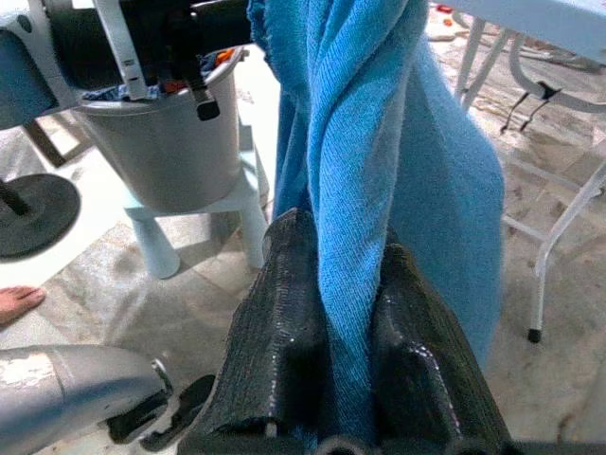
Query: Tell me if pixel (118, 263) is nearer to the camera than 20 inches. (Y/N)
Result: N
Query: Order pixel (543, 338) and pixel (83, 420) by distance to the camera: which is closest? Answer in a sentence.
Result: From the camera's viewpoint, the closer of pixel (543, 338) and pixel (83, 420) is pixel (83, 420).
Query: Say which is nearer to the lens: pixel (378, 195) or pixel (555, 266). Answer in a sentence.
Result: In the comparison between pixel (378, 195) and pixel (555, 266), the closer to the camera is pixel (378, 195).
Query: What's the camera depth reading for pixel (202, 251) (inches)? Answer in a sentence.
Result: The distance between the camera and pixel (202, 251) comes out to 40.7 inches.
Query: From the camera, how far is pixel (22, 306) (inches)? Answer in a sentence.
Result: The z-distance from the camera to pixel (22, 306) is 37.1 inches.
